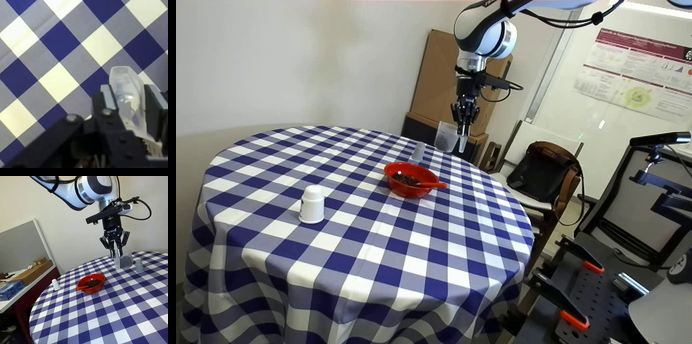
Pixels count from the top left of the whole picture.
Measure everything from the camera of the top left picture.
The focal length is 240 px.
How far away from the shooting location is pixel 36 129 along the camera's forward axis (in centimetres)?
35.5

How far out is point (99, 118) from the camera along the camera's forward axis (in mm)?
123

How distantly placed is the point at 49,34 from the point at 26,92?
8.9 cm

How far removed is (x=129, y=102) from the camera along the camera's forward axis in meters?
0.166

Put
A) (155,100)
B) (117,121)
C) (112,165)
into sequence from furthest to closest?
(155,100), (117,121), (112,165)

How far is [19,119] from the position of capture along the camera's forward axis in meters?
0.354

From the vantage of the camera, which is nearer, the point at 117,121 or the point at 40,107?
the point at 117,121

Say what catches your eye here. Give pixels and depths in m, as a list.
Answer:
- handle (125, 87): 0.175 m

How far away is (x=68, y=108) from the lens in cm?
35.0

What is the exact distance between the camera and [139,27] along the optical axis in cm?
33.3

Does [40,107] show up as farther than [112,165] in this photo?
Yes

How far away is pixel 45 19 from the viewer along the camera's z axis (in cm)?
33.6

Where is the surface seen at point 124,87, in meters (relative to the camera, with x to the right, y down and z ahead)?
(0.029, 0.002, 0.174)

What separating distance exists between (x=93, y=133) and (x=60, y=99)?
0.759 ft

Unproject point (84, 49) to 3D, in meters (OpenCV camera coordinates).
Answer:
(0.000, -0.048, 0.339)

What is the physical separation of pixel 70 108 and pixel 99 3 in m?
0.153

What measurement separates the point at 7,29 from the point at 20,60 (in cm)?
4.7

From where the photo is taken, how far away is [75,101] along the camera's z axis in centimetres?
34.8
